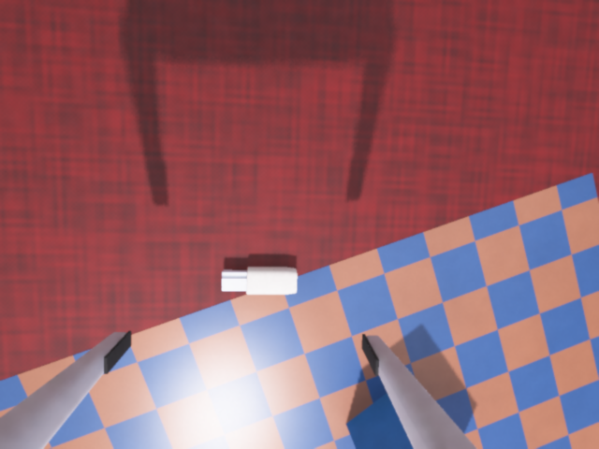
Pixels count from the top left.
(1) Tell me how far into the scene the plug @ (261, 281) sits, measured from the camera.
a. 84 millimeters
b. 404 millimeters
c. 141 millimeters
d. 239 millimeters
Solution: d
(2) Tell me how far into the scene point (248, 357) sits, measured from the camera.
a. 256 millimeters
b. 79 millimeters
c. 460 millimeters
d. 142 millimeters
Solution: a
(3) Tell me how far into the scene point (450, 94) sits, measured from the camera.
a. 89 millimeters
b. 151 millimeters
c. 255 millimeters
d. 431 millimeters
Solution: c
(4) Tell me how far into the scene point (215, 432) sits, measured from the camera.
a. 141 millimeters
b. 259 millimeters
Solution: b
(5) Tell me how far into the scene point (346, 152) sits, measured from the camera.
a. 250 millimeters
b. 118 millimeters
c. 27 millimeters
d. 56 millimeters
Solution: a
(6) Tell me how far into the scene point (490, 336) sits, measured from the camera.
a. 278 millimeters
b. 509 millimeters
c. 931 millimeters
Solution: a
